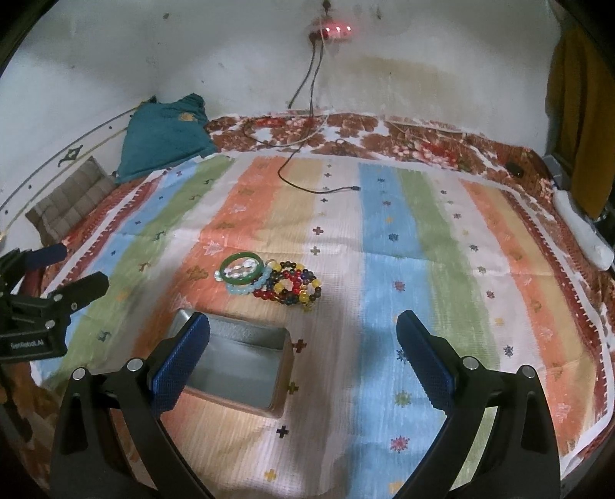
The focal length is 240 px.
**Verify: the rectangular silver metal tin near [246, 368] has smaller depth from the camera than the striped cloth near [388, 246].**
yes

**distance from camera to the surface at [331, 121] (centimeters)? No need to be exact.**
That's 86 cm.

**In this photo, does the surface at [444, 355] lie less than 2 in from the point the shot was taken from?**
no

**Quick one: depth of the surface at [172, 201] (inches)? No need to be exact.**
The depth is 21 in.

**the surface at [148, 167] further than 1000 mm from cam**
no

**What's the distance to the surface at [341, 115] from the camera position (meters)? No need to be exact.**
Maybe 0.86 m.

